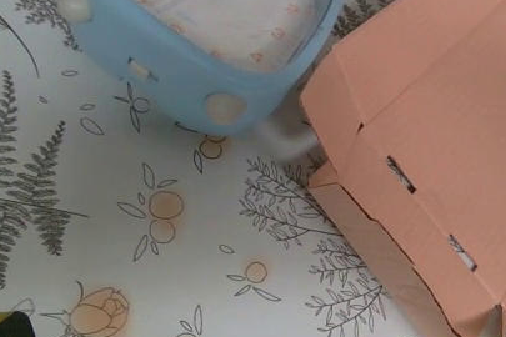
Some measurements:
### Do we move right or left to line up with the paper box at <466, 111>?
right

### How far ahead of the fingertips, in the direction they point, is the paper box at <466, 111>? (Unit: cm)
14.9 cm

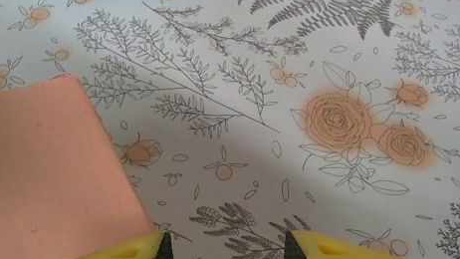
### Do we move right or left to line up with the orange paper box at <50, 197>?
left

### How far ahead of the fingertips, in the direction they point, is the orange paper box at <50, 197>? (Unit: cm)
1.4 cm

